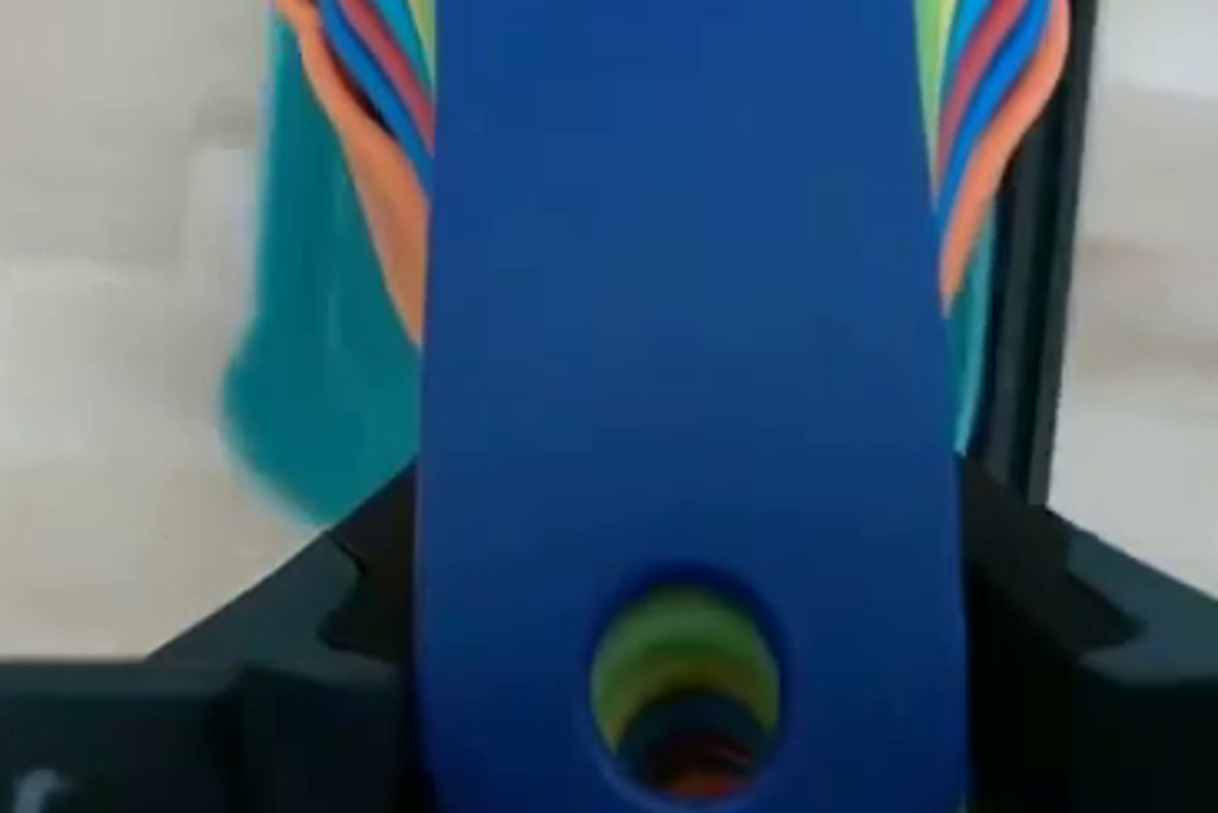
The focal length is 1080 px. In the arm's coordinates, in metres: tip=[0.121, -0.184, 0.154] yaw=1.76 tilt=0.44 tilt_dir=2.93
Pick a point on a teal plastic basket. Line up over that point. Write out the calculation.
Teal plastic basket: pixel (323, 369)
Spot straight below the gripper: (469, 363)
Offset right in the image ≈ -0.036 m
Offset up in the image ≈ -0.001 m
Image right, in the arm's axes = (cos(yaw), sin(yaw)) = (cos(1.76), sin(1.76)) = (-0.188, 0.982)
Image up, in the arm's axes = (-sin(yaw), cos(yaw)) = (-0.982, -0.188)
Move = offset right × image right + offset up × image up = -0.036 × (-0.188, 0.982) + (-0.001) × (-0.982, -0.188) = (0.008, -0.035) m
Target = tip + move = (0.121, -0.184) + (0.008, -0.035) = (0.129, -0.219) m
Length of the move = √(0.008² + (-0.035)²) = 0.036 m
Lined up before the move (within 0.02 m)? 0.036 ≥ 0.02, so no
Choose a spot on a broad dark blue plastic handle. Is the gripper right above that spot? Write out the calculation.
Broad dark blue plastic handle: pixel (691, 416)
Spot straight below the gripper: (469, 363)
Offset right in the image ≈ -0.010 m (measured in the arm's xy plane; from this camera angle, the point appears right of the landing spot)
Offset up in the image ≈ 0.007 m (measured in the arm's xy plane; from this camera angle, the point appears below the landing spot)
Image right, in the arm's axes = (cos(yaw), sin(yaw)) = (cos(1.76), sin(1.76)) = (-0.188, 0.982)
Image up, in the arm's axes = (-sin(yaw), cos(yaw)) = (-0.982, -0.188)
Move = offset right × image right + offset up × image up = -0.010 × (-0.188, 0.982) + 0.007 × (-0.982, -0.188) = (-0.005, -0.011) m
Target = tip + move = (0.121, -0.184) + (-0.005, -0.011) = (0.116, -0.195) m
Length of the move = √((-0.005)² + (-0.011)²) = 0.012 m
Lined up (within 0.02 m)? 0.012 < 0.02, so yes
